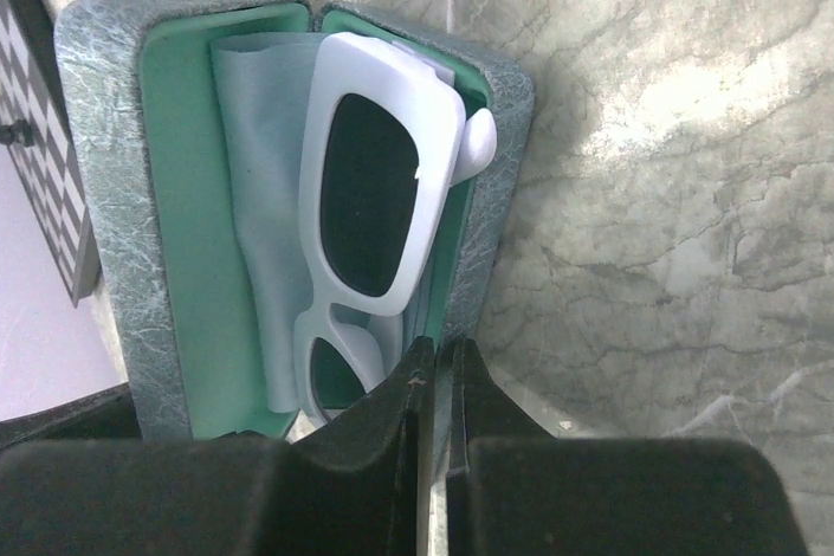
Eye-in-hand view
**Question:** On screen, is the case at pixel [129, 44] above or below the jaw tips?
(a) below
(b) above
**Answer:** b

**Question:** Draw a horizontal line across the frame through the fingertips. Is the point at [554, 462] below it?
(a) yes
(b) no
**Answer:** a

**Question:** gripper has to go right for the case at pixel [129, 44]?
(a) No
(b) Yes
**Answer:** a

